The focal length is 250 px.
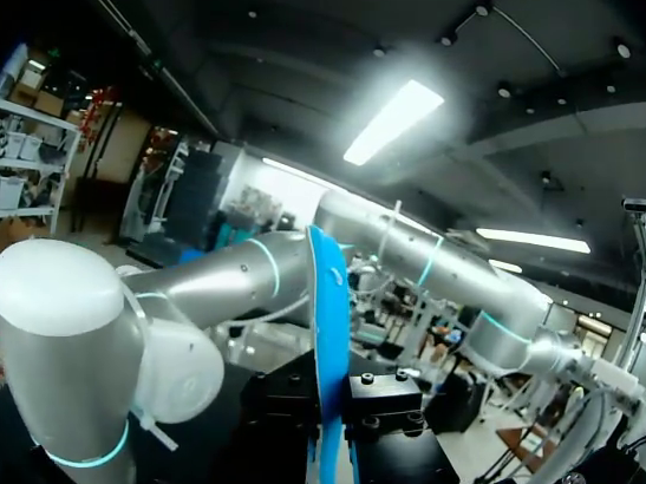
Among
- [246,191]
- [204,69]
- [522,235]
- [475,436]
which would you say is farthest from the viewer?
[246,191]

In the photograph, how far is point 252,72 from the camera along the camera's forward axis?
2837 millimetres

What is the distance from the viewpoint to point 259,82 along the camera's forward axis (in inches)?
119.12

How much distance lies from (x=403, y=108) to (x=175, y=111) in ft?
12.566

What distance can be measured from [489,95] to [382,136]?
116.4cm

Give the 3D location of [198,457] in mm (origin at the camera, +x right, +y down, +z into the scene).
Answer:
(-257, 423, 311)

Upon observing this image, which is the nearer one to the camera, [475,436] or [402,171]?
[475,436]

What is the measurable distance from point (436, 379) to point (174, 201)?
2896mm

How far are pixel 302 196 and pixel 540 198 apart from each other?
156.62 inches

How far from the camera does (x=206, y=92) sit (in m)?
3.196

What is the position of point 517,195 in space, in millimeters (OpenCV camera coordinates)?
(2652, -708, 2623)

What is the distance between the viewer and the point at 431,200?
4.651 metres

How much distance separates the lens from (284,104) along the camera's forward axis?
342.3 centimetres

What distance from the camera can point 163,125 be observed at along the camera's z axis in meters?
3.270

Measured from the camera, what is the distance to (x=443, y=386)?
1.710m

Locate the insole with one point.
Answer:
[326, 326]

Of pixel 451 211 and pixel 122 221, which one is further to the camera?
pixel 451 211

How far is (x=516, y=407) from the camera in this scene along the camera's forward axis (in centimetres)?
189.6
